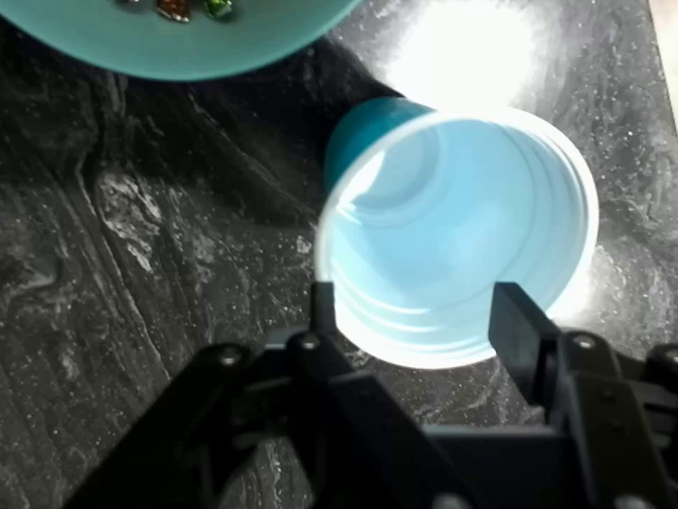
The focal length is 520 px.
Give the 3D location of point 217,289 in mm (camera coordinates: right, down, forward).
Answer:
(-69, 20, 292)

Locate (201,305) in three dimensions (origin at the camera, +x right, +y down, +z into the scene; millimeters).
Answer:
(-79, 29, 295)

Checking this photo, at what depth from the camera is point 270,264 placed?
0.291 meters

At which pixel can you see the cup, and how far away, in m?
(455, 219), 0.251 m

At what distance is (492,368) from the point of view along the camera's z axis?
0.354 meters

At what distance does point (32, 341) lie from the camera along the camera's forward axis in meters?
0.288

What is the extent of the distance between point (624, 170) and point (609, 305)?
9.1 centimetres

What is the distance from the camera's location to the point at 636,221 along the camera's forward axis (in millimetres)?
319

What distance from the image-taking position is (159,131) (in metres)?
0.252

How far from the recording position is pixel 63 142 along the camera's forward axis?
9.70 inches

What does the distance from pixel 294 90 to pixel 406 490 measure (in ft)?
0.710

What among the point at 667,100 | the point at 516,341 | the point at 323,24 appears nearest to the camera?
the point at 516,341

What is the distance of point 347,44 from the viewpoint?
0.249m

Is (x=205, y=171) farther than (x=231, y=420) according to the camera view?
Yes

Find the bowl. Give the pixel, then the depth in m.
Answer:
(171, 61), 0.188 m

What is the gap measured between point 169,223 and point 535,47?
0.208 m

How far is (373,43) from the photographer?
251 mm

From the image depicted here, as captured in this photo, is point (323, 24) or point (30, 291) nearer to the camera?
point (323, 24)

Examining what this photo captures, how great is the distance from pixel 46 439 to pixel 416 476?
322mm
